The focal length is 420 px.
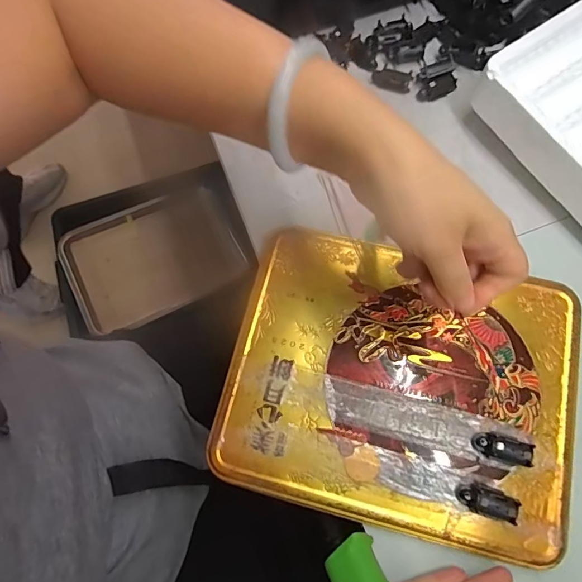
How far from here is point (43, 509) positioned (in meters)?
0.243

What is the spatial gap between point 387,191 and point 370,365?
14.2 centimetres

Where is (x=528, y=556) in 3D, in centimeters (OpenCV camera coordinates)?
(14.9, 16.7, 26.8)

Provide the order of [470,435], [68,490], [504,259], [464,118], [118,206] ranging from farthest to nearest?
[118,206]
[464,118]
[470,435]
[68,490]
[504,259]

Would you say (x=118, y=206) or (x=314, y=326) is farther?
(x=118, y=206)

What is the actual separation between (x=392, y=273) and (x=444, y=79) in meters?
0.195

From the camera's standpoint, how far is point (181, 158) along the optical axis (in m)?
1.390

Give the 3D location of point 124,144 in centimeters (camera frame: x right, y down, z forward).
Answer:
(-52.2, -45.7, 132.9)

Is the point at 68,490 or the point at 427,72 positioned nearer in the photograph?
the point at 68,490

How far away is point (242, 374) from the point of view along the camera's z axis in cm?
30.6

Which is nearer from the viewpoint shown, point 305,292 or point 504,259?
point 504,259

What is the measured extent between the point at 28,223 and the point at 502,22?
1.305 meters

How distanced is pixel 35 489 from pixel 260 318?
172 mm

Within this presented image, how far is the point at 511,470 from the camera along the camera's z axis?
28.1 cm

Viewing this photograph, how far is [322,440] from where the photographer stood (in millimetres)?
291

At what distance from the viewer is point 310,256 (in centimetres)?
33.2

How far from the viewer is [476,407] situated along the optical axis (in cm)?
29.3

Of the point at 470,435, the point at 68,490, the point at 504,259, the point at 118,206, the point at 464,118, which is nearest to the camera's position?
the point at 504,259

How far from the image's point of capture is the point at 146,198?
3.144 ft

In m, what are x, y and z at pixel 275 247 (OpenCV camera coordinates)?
(-0.013, -0.034, 0.335)

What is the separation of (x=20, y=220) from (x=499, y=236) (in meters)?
1.368

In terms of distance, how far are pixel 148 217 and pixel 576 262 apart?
2.750 feet

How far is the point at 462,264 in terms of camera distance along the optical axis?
8.33 inches
